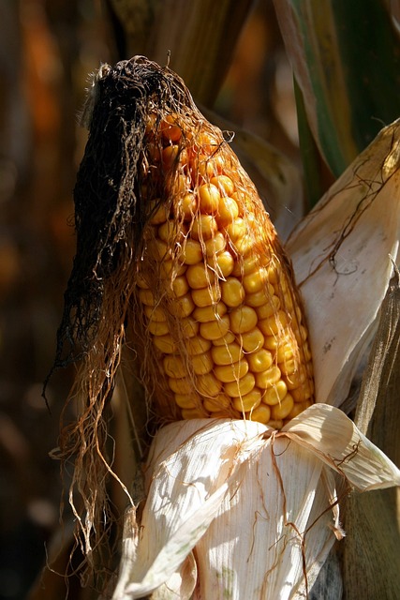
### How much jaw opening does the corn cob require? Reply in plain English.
46 mm or so.

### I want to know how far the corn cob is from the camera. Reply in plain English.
Estimated at 292 mm.

